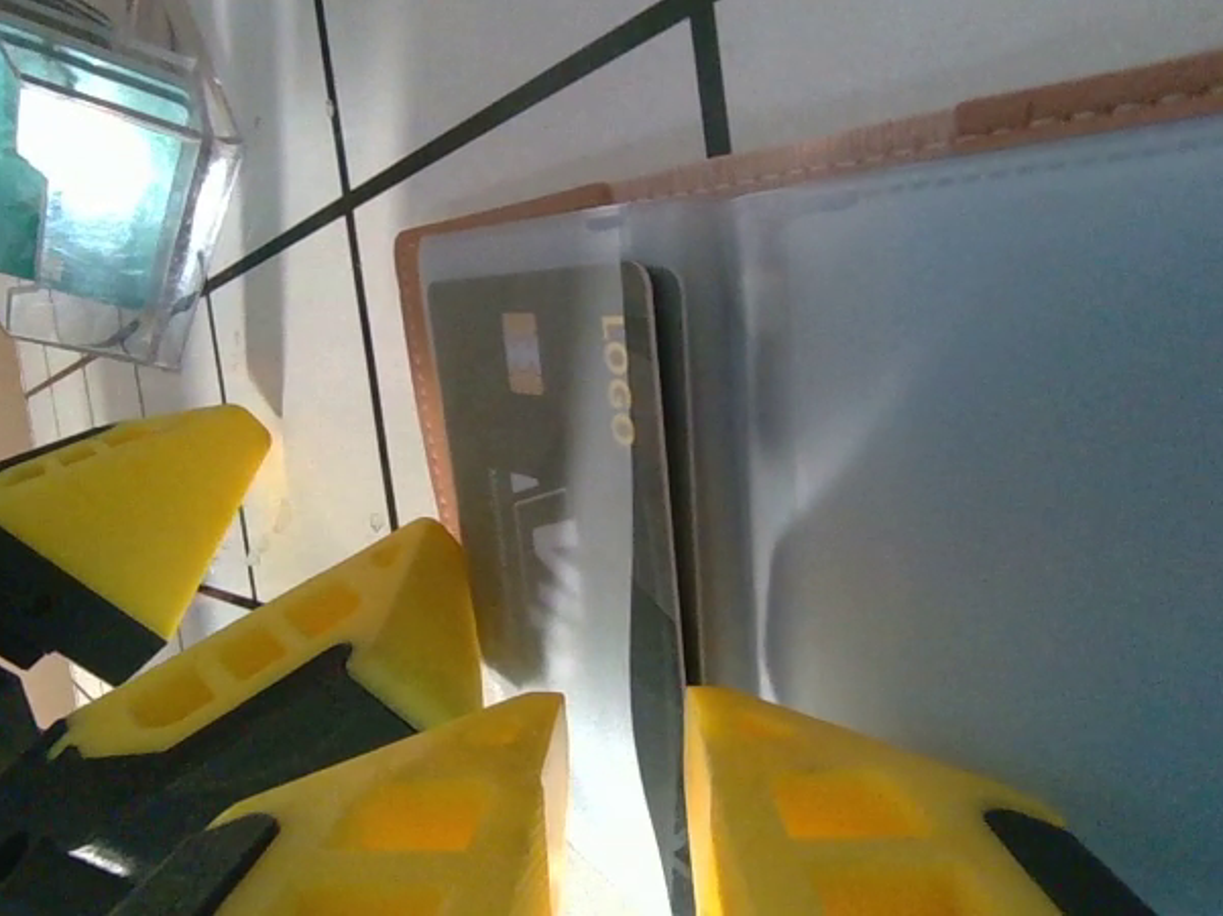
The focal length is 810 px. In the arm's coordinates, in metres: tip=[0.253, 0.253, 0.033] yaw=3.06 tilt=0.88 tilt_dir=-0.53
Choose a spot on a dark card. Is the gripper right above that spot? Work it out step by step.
Dark card: pixel (546, 471)
Spot straight below the gripper: (688, 703)
Gap right in the picture ≈ -0.024 m
Gap up in the picture ≈ 0.027 m
Picture right, in the arm's axes = (cos(yaw), sin(yaw)) = (cos(3.06), sin(3.06)) = (-0.997, 0.082)
Picture up, in the arm's axes = (-sin(yaw), cos(yaw)) = (-0.082, -0.997)
Move = gap right × picture right + gap up × picture up = -0.024 × (-0.997, 0.082) + 0.027 × (-0.082, -0.997) = (0.022, -0.029) m
Target = tip + move = (0.253, 0.253) + (0.022, -0.029) = (0.275, 0.224) m
Distance to move = √(0.022² + (-0.029)²) = 0.036 m
Lined up (within 0.02 m)? 0.036 ≥ 0.02, so no
